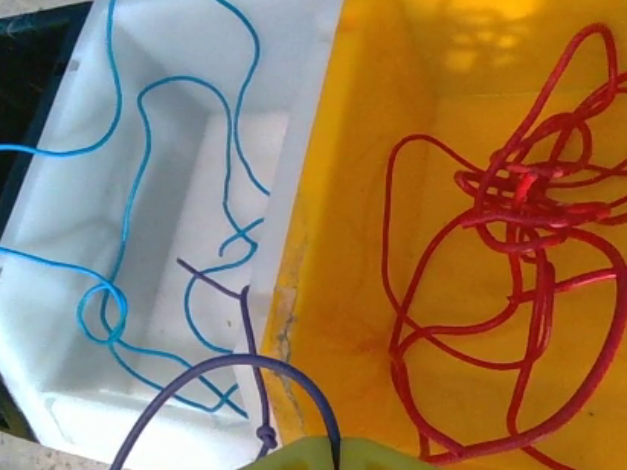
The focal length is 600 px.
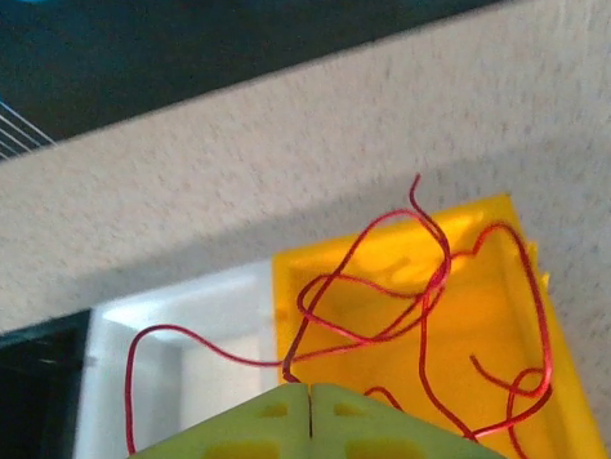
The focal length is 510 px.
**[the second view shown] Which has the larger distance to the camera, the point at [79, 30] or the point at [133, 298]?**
the point at [79, 30]

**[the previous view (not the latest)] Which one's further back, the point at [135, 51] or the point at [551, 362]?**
the point at [135, 51]

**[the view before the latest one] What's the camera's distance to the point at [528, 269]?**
8.1 inches

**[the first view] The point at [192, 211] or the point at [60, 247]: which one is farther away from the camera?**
the point at [192, 211]

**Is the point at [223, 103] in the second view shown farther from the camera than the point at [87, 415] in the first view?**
yes

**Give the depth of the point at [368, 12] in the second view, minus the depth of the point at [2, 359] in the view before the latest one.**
6.7 inches

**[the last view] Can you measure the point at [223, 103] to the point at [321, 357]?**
10.6 inches

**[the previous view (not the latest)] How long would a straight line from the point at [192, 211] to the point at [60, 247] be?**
2.8 inches

